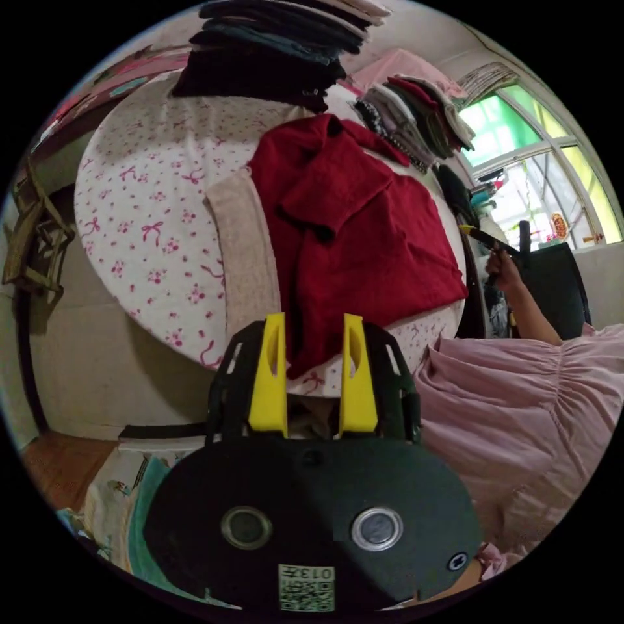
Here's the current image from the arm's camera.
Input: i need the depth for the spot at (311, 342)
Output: 173 millimeters
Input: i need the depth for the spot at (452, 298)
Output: 376 millimeters
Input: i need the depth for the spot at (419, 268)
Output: 309 millimeters
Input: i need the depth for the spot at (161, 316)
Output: 125 millimeters
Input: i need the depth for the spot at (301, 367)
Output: 173 millimeters
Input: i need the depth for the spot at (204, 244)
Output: 148 millimeters
